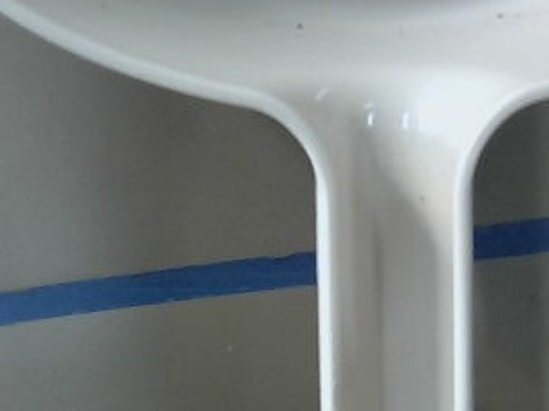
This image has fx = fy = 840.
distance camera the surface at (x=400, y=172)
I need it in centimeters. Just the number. 15.8
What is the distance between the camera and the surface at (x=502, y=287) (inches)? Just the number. 8.8
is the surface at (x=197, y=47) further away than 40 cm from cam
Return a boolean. false
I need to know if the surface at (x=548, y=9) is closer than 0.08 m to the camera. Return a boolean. false
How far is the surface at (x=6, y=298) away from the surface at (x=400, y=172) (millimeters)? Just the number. 129
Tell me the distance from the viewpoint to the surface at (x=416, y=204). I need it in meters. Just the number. 0.156
